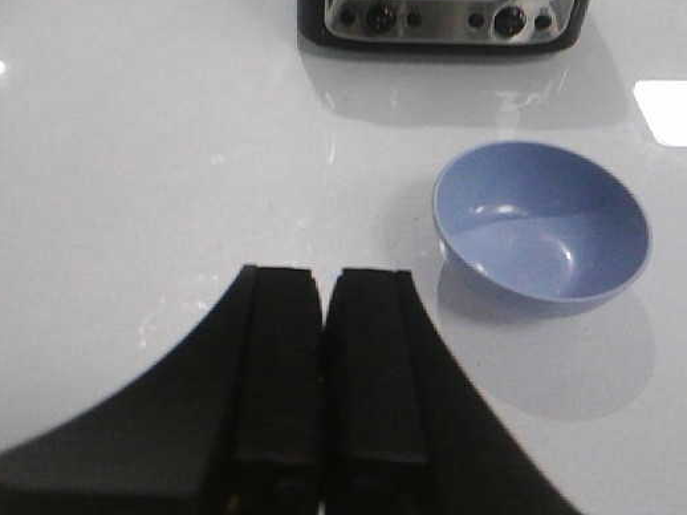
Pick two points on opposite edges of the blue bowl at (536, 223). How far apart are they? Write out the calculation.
Physical size ≈ 13.3 cm
Opposite edges: (433, 213), (647, 231)
Apparent size = sqrt((647 - 433)^2 + (231 - 213)^2) = 215 px
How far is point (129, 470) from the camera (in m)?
0.061
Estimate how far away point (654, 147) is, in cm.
54.1
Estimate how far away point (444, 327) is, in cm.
42.2
